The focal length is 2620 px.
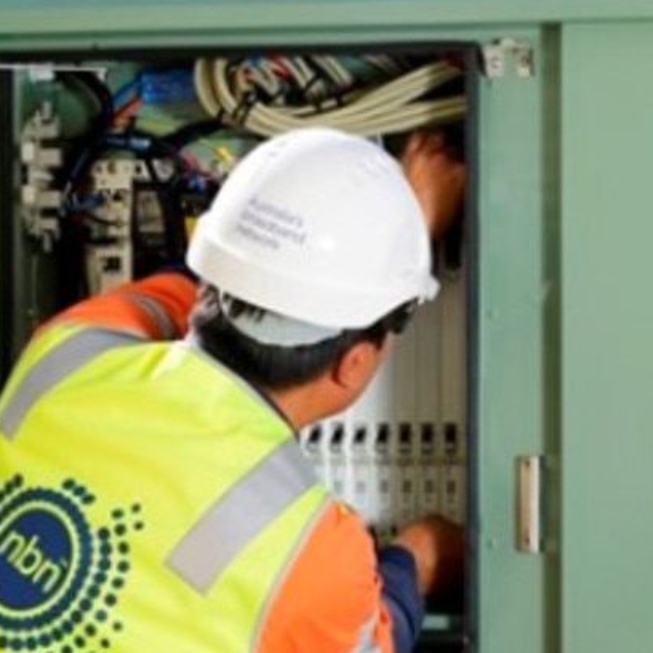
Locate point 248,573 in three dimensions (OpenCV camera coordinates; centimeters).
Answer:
(-9, 30, 320)

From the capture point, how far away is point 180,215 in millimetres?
4353

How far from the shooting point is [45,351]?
340cm

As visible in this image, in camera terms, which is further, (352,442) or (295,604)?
(352,442)

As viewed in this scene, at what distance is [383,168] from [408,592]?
59 centimetres

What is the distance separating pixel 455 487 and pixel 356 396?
86cm

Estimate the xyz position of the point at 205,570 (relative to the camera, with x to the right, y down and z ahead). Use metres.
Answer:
(-0.15, 0.30, 3.20)

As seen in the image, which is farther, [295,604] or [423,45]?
[423,45]

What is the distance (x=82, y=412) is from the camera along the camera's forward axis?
328 centimetres

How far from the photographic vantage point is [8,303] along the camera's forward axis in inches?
166

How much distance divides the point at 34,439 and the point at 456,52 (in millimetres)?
1148

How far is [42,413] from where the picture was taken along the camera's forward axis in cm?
331

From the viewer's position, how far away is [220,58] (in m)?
4.27

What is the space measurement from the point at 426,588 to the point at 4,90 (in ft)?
3.42

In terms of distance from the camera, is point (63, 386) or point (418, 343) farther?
point (418, 343)

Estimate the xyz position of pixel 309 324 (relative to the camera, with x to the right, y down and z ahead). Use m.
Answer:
(-0.02, 0.00, 3.40)

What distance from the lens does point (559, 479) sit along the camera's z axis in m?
4.07

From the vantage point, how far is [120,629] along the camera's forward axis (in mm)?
3198

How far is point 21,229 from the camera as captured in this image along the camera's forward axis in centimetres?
426

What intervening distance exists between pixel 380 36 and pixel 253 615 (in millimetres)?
1172

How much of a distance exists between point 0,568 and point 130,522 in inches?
7.2
